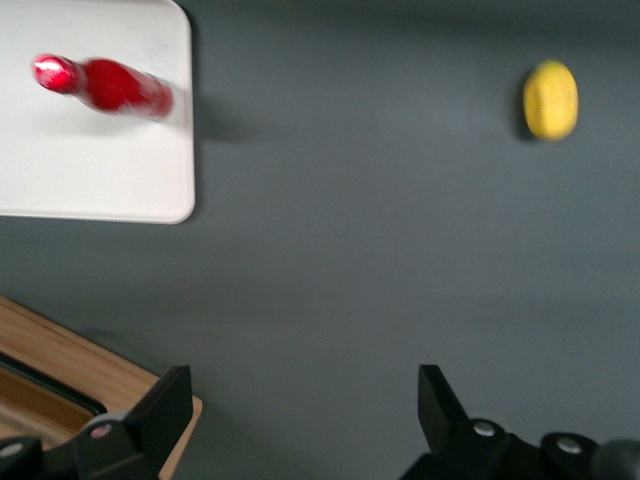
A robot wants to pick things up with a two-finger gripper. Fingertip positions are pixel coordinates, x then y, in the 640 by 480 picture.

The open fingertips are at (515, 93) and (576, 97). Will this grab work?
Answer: Yes

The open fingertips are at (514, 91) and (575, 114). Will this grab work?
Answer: Yes

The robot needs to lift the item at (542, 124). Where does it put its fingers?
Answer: [[510, 98], [579, 86]]

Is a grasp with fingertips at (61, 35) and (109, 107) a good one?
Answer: Yes

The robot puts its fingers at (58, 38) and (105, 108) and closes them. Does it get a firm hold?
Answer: Yes

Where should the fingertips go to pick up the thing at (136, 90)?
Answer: [[43, 41], [98, 118]]

